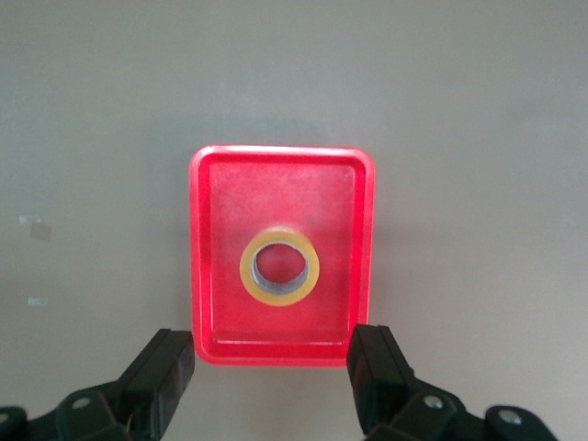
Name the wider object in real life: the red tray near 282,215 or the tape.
The red tray.

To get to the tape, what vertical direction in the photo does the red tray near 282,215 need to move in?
Down.

